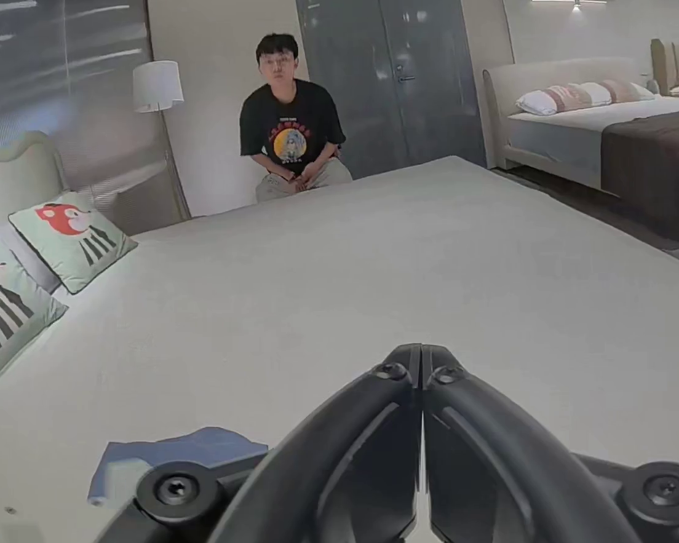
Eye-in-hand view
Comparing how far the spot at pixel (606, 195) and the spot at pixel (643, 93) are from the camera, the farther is the spot at pixel (643, 93).
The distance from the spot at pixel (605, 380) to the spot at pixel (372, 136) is 10ft.
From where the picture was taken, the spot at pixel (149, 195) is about 8ft away.
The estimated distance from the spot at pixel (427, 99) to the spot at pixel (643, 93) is 7ft.
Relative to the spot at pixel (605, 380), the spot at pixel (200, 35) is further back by 7ft.
